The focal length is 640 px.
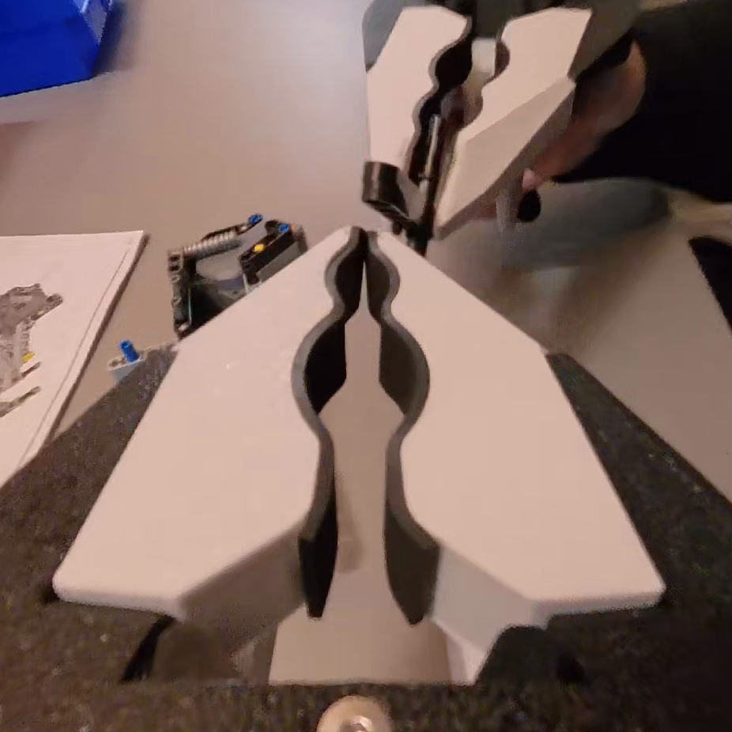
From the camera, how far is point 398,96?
181 millimetres

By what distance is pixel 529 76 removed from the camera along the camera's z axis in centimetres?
17.8

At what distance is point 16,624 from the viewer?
0.211 feet

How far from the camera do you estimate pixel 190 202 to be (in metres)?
0.37

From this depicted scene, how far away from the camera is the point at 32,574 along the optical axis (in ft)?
0.22

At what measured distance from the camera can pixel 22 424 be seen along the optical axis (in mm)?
287

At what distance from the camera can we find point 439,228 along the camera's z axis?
16.1 centimetres

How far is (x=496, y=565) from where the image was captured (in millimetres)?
70
